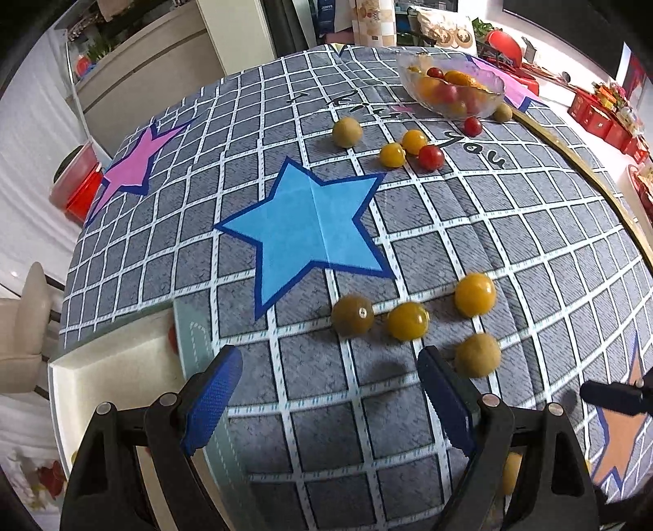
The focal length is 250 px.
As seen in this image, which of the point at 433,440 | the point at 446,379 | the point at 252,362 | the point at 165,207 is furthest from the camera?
the point at 165,207

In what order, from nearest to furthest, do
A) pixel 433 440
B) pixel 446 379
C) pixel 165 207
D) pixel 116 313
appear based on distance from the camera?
pixel 446 379 → pixel 433 440 → pixel 116 313 → pixel 165 207

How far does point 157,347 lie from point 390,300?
16.2cm

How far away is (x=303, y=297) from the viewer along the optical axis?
14.9 centimetres

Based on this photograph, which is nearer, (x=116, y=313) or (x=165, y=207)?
(x=116, y=313)

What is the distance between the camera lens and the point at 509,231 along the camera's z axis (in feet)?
0.482

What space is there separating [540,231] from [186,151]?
37.5cm

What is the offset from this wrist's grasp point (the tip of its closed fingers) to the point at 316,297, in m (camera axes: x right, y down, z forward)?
(-0.007, -0.024, 0.018)

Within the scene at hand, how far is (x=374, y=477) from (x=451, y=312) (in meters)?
0.103

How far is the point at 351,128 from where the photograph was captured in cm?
18.0

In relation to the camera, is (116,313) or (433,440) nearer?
(433,440)

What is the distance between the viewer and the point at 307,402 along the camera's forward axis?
125 millimetres

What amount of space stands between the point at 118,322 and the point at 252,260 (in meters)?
0.107

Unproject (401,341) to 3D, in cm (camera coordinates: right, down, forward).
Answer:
(4.0, 3.4, 13.1)

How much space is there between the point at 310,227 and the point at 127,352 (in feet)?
0.576

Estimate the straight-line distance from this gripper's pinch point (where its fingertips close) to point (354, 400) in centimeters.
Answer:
3.3

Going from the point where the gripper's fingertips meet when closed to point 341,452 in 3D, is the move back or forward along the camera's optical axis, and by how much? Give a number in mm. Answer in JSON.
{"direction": "back", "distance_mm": 20}

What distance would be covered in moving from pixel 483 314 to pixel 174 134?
0.427 m

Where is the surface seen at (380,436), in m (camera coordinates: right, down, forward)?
(0.027, 0.083, 0.112)

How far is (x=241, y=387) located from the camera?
13.2 cm

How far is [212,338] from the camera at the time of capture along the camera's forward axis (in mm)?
147

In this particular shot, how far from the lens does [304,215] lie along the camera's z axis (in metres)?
0.174

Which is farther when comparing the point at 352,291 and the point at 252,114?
the point at 252,114

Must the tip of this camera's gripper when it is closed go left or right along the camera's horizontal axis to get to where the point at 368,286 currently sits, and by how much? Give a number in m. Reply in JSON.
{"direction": "right", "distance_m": 0.023}

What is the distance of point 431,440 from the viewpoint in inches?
4.20

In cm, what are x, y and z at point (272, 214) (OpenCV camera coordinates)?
(-4.2, -4.8, 17.8)

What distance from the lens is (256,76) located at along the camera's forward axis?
30.1cm
